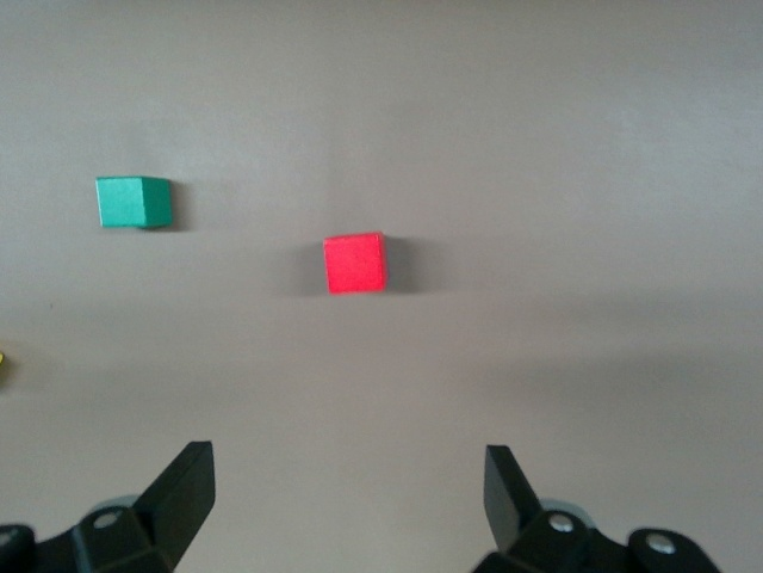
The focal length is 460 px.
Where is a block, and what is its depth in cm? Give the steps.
Position in the image: (131, 202)
Edges: (134, 177), (134, 226)
Size in the image = 226 − 177 = 49 px
Physical size ≈ 4.8 cm
Depth = focal length × physical size ÷ size in the image = 460 × 4.8 ÷ 49 = 45.1 cm
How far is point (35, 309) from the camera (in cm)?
53.5
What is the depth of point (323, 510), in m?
0.54
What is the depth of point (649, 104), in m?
0.45
